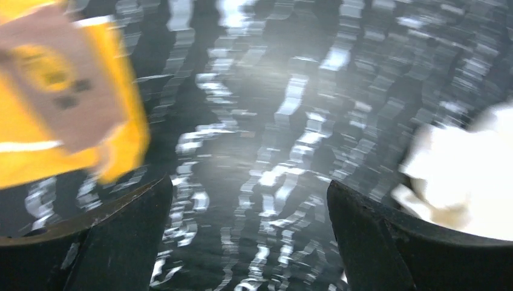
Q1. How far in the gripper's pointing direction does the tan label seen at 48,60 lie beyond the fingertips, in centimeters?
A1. Roughly 10.5 centimeters ahead of the tips.

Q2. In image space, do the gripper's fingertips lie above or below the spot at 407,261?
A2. The gripper's fingertips appear above the spot at 407,261 in the image.

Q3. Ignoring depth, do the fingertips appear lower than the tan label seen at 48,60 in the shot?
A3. Yes.

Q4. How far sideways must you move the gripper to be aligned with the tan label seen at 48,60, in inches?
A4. Roughly 6.4 inches to the left for the tan label seen at 48,60.

